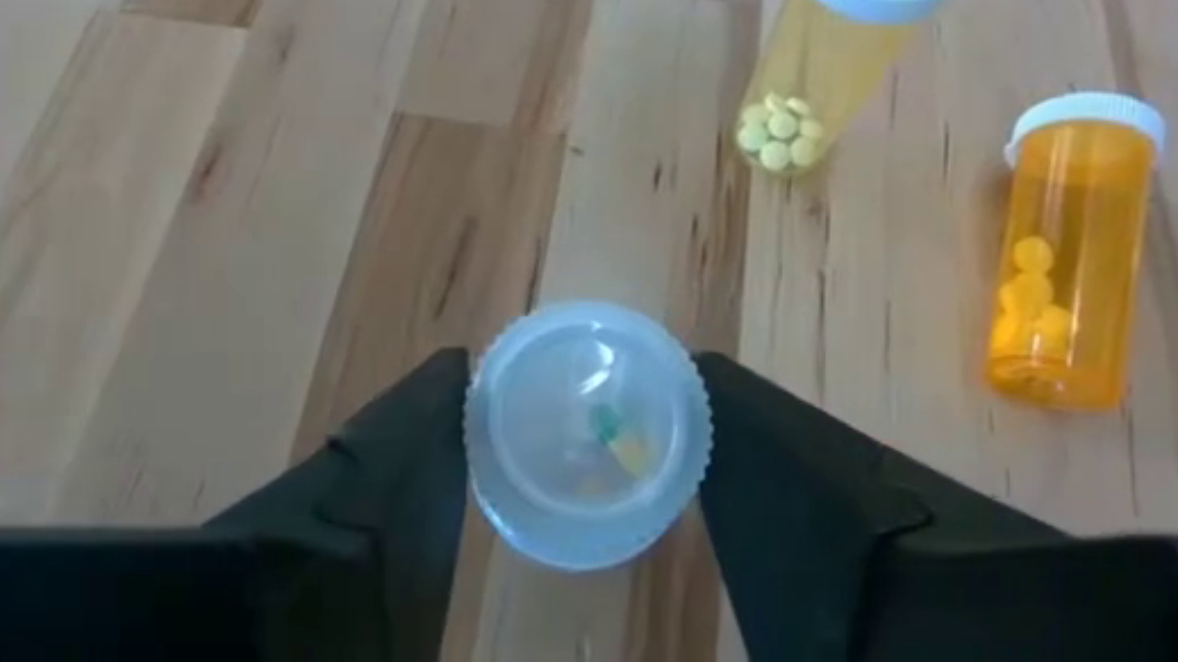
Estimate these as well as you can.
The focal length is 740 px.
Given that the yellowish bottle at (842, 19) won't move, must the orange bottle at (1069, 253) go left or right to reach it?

left

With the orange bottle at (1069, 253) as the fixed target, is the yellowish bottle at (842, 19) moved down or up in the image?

down

